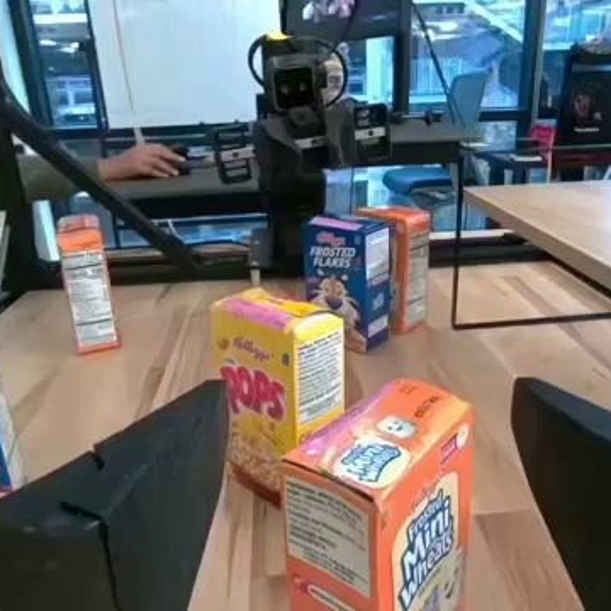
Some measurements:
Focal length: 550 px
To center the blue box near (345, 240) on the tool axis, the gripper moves 0.008 meters to the right and 0.063 meters down.
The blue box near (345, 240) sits 0.398 meters from the gripper's fingertips.
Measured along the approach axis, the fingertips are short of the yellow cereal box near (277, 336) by 0.175 meters.
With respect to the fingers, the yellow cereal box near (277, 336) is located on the left.
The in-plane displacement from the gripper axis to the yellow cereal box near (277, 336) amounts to 0.036 meters to the left and 0.063 meters down.
